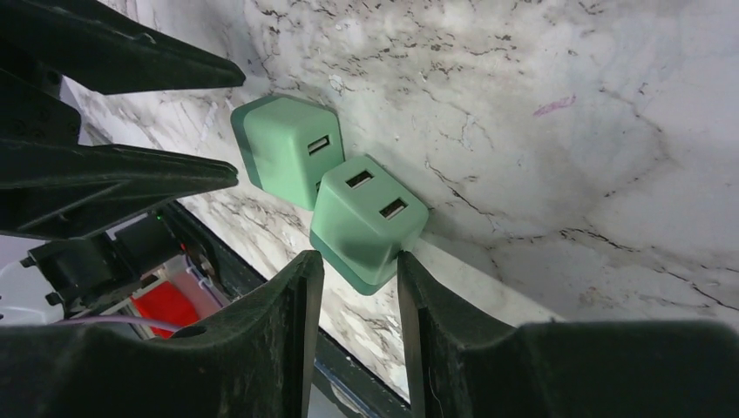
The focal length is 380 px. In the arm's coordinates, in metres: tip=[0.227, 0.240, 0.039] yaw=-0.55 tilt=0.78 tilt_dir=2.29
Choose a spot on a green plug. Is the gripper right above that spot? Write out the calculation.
Green plug: pixel (370, 217)
Going straight down, the gripper lands at: (360, 257)
Gap right in the image ≈ 0.002 m
Gap up in the image ≈ 0.020 m
Image right, in the arm's axes = (cos(yaw), sin(yaw)) = (cos(-0.55), sin(-0.55)) = (0.853, -0.523)
Image up, in the arm's axes = (-sin(yaw), cos(yaw)) = (0.523, 0.853)
Move = gap right × image right + gap up × image up = 0.002 × (0.853, -0.523) + 0.020 × (0.523, 0.853) = (0.012, 0.016) m
Goal = tip + move = (0.227, 0.240) + (0.012, 0.016) = (0.239, 0.256) m
Length of the move = √(0.012² + 0.016²) = 0.02000 m
Lined up (within 0.02 m)? 0.02000 ≥ 0.02, so no
